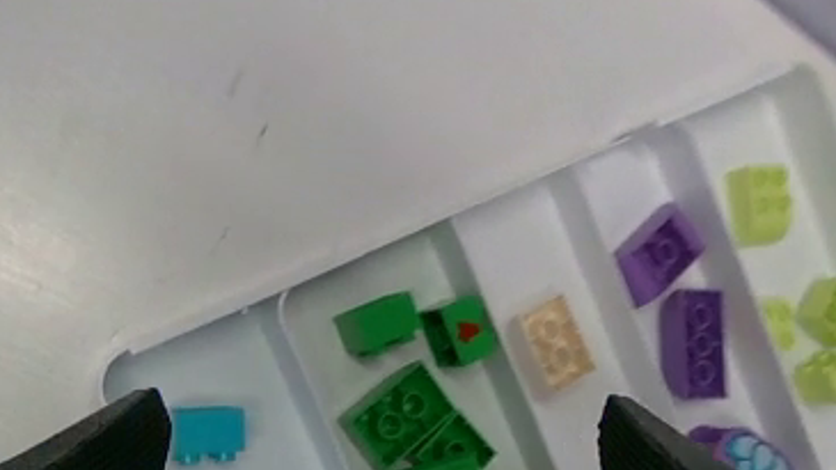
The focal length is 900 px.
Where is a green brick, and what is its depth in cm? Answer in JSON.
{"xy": [406, 409], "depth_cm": 44.0}
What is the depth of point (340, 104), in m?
0.466
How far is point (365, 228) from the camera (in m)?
0.464
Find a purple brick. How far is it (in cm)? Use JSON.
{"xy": [656, 255], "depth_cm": 50.5}
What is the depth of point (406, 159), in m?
0.477
